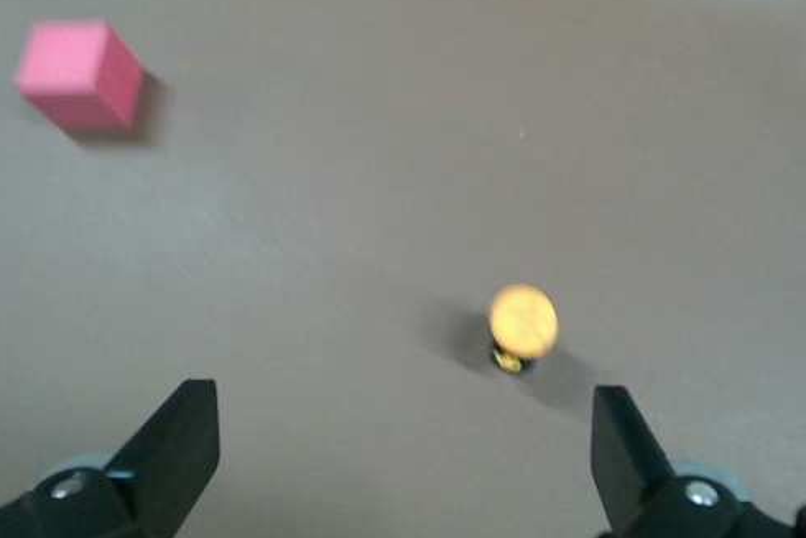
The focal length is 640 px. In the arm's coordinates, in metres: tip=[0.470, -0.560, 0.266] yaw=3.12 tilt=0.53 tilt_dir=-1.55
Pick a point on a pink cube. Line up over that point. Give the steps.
Pink cube: pixel (81, 74)
Where the gripper would land: (444, 458)
Offset right in the image ≈ -0.263 m
Offset up in the image ≈ 0.260 m
Image right, in the arm's axes = (cos(yaw), sin(yaw)) = (cos(3.12), sin(3.12)) = (-1.000, 0.022)
Image up, in the arm's axes = (-sin(yaw), cos(yaw)) = (-0.022, -1.000)
Move = offset right × image right + offset up × image up = -0.263 × (-1.000, 0.022) + 0.260 × (-0.022, -1.000) = (0.257, -0.266) m
Target = tip + move = (0.470, -0.560) + (0.257, -0.266) = (0.727, -0.826) m
Distance to move = √(0.257² + (-0.266)²) = 0.370 m
Lined up before moving (within 0.02 m)? 0.370 ≥ 0.02, so no
